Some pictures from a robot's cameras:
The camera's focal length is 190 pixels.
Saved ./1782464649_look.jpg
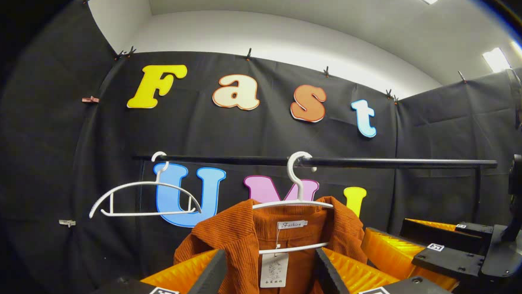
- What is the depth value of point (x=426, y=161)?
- 23 centimeters
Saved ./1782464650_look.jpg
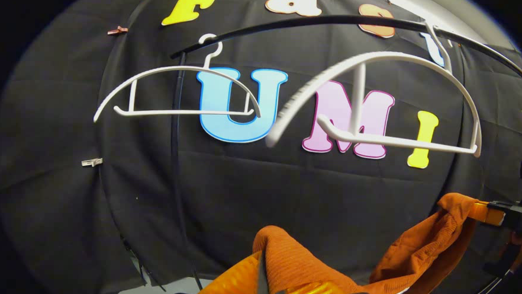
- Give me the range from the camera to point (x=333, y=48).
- 61 centimeters
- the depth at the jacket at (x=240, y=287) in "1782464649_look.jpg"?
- 20 centimeters
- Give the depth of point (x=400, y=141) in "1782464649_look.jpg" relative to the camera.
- 98 centimeters
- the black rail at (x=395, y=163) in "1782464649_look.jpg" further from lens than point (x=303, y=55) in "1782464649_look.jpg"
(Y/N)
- N
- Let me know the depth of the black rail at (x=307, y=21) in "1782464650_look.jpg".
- 21 centimeters
